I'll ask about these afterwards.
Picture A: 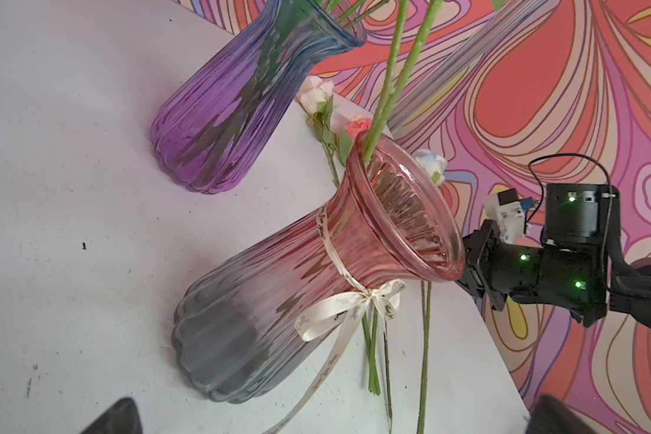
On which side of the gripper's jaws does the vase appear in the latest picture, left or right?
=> left
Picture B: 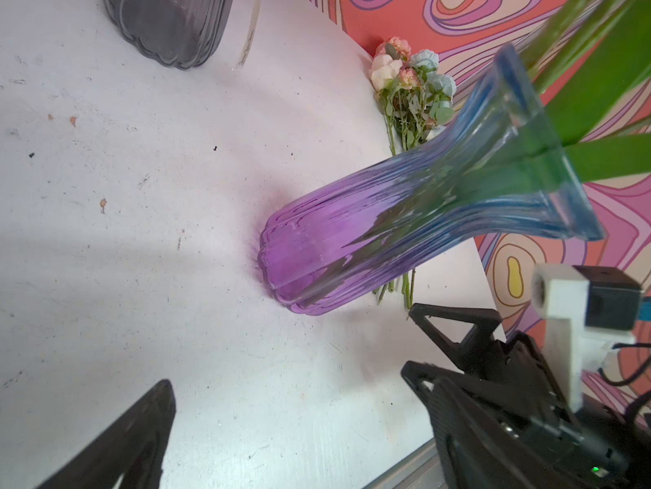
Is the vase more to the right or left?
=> right
